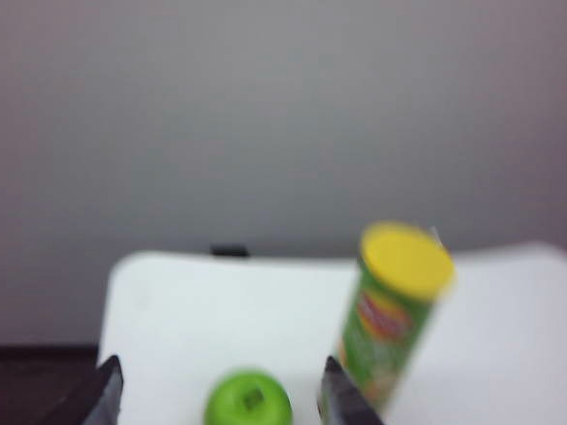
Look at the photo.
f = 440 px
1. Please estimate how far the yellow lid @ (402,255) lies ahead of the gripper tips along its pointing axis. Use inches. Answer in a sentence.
The remaining forward travel before the fingers are even with the yellow lid @ (402,255) is 8.7 inches.
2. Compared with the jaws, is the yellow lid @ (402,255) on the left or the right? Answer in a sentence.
To grasp the yellow lid @ (402,255), the jaws have to slide right.
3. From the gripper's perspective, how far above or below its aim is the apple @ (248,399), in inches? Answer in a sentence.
According to the wrist camera, the apple @ (248,399) sits relative to the claw's center line at 10.5 inches down.
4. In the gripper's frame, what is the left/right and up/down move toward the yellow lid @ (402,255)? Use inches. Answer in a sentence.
To line the gripper up with the yellow lid @ (402,255) in its own frame, it should move 4.6 inches right and 5.2 inches down.
